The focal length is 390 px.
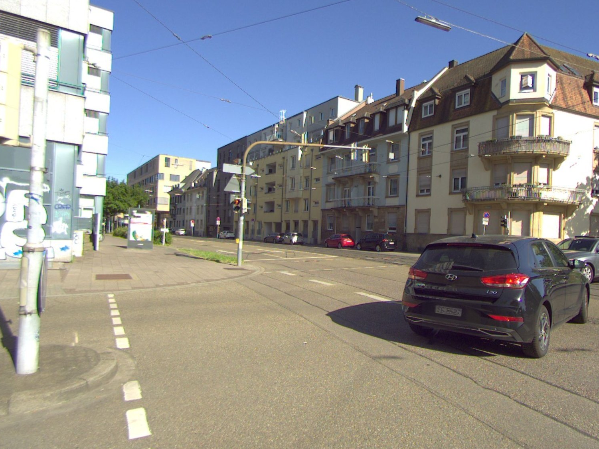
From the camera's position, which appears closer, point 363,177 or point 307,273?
point 307,273

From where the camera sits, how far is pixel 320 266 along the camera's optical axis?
16.3 meters

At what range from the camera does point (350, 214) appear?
4405 cm

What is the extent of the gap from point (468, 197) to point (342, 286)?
904 inches

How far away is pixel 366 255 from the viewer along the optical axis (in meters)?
23.2

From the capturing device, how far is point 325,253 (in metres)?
24.3

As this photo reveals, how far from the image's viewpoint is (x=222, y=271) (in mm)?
14062

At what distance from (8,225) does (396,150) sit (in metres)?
31.8

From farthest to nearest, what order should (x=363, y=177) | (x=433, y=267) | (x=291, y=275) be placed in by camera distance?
1. (x=363, y=177)
2. (x=291, y=275)
3. (x=433, y=267)

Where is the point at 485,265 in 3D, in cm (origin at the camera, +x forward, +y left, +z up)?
(454, -221, -47)

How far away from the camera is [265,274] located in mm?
13507

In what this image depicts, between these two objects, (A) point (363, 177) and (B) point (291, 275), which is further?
(A) point (363, 177)

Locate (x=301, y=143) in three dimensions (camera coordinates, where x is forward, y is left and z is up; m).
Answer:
(18.94, -0.13, 3.74)

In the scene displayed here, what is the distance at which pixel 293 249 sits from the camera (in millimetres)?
28616

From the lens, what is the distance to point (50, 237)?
46.0ft

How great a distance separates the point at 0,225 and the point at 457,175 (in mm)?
29924

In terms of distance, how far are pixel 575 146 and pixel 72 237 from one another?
33535 mm

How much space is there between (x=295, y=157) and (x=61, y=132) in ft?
132

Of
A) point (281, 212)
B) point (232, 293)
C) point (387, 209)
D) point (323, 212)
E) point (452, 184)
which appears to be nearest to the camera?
point (232, 293)

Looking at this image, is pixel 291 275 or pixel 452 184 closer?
pixel 291 275

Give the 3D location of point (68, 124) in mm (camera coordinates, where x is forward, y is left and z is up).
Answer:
(14122, 7902, 3298)

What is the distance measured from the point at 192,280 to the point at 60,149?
6959 millimetres

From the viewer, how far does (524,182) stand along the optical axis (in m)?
26.8
